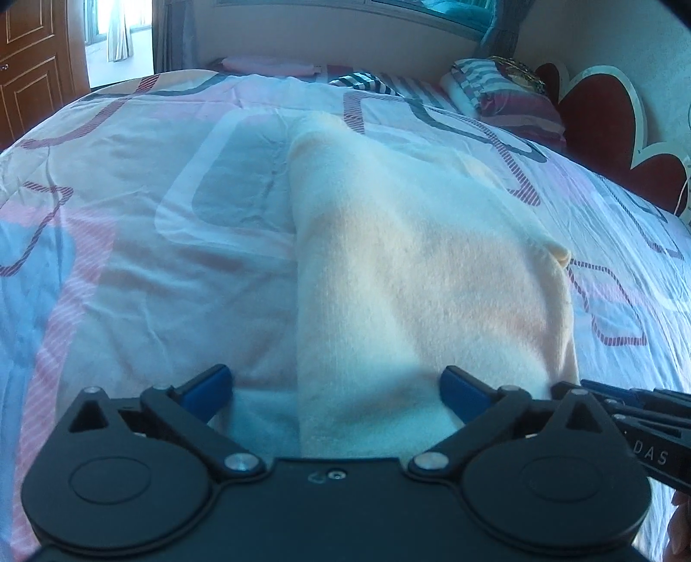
[request] Measure how far point (x=408, y=241) and point (x=509, y=73) are from each other. In centimetres, please. No need to be exact. Digits only.
[reply] 168
[request] Measure how far point (x=111, y=321) and point (x=141, y=516) are from each other. In centimetres, please. No need to be exact. Digits only.
[reply] 14
[request] Measure how far point (x=488, y=82) and point (x=382, y=293) are from each other. In centimetres, please. No need to be exact. Digits only.
[reply] 162
[request] the depth at point (x=111, y=321)? In centimetres, please. No need to be exact. Digits only.
[reply] 15
